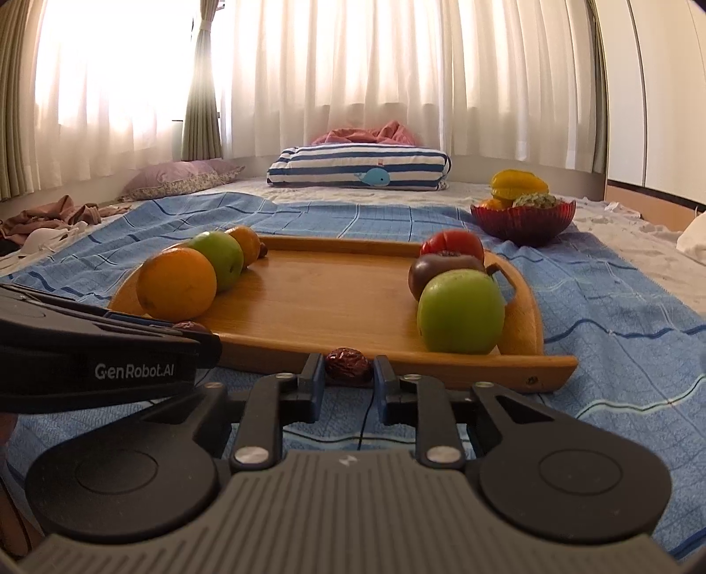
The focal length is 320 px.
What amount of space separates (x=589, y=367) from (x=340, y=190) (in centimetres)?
105.5

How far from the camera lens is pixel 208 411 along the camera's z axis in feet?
0.236

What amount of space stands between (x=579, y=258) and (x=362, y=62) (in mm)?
1602

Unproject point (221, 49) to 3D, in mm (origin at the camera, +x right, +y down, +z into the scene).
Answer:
(-783, -1418, 1536)

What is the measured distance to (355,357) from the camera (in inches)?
5.53

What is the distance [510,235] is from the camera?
1.752ft

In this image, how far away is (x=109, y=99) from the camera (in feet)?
3.371

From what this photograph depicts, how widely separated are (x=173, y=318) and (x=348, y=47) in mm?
1813

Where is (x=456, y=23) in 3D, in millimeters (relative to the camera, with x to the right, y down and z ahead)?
(567, -1364, 1277)

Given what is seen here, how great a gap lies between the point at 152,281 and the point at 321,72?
1.769m

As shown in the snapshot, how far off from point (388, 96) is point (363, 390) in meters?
1.747

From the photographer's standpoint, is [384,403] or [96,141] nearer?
[384,403]

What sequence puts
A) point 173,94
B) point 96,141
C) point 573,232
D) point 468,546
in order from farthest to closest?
point 173,94
point 96,141
point 573,232
point 468,546

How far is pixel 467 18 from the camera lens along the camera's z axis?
125.6cm

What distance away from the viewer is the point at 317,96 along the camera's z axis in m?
1.612

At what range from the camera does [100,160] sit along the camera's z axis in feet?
3.537

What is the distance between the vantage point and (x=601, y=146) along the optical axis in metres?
1.277

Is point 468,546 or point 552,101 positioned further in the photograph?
point 552,101

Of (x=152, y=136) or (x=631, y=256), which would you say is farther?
(x=152, y=136)

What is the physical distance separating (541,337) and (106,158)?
1.638m

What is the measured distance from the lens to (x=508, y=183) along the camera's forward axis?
56.7 centimetres

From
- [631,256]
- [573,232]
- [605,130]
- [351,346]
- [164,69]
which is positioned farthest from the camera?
[164,69]

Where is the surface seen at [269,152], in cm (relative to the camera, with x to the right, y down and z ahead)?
(-45.4, -73.5, 175.1)
